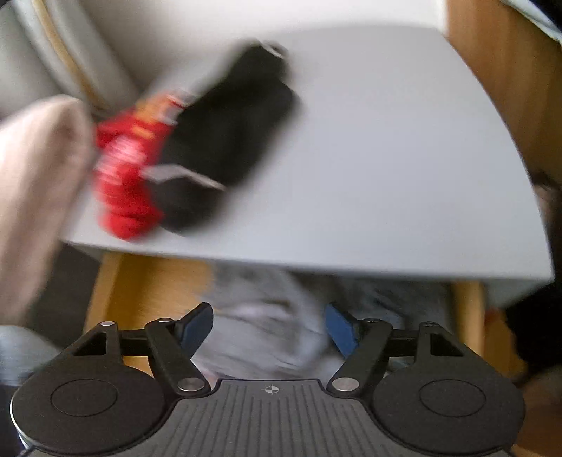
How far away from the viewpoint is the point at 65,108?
0.256 meters

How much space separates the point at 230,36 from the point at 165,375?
447 mm

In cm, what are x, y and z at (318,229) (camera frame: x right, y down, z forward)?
(2.9, -1.1, 14.1)

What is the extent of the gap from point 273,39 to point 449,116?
27.0 cm

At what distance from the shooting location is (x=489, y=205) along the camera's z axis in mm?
110

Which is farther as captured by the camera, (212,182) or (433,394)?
(212,182)

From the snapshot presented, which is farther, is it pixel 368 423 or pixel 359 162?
pixel 359 162

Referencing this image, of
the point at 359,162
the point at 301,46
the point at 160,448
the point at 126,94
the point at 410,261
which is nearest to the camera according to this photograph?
the point at 160,448

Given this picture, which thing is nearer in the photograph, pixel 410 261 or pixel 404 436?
pixel 404 436

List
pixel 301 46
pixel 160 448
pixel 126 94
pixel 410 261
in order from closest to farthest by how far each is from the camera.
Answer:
pixel 160 448 < pixel 410 261 < pixel 301 46 < pixel 126 94

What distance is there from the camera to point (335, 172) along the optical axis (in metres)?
0.155

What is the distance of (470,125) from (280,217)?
6.29 inches

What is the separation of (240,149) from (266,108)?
0.046m

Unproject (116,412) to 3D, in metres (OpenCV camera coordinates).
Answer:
(-0.032, 0.035, 0.042)

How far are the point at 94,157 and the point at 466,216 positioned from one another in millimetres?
464

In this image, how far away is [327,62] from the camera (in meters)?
0.216

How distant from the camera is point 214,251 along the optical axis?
154 millimetres

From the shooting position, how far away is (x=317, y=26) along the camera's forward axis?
27.1 cm

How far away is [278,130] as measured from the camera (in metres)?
0.189

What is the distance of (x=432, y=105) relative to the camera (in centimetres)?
15.3

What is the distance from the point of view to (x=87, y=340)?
7.1 cm

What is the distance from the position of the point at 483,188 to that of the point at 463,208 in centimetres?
2.4

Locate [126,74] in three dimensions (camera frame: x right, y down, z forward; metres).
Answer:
(-0.270, -0.342, 0.382)
